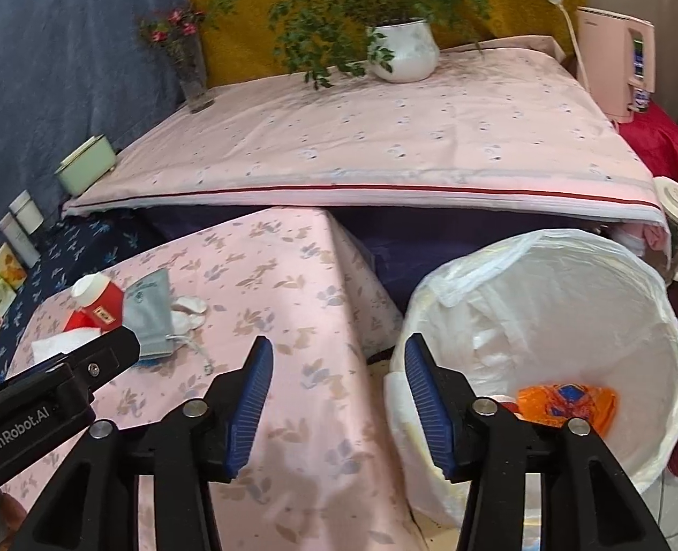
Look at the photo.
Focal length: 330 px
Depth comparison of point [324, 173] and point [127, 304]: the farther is point [324, 173].
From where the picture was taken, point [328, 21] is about 0.53 m away.
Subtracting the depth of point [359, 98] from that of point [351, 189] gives -0.21 m.
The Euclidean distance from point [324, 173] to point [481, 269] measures 0.23 m.
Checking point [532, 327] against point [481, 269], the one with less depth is point [481, 269].
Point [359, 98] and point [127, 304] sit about 0.55 m from each other.
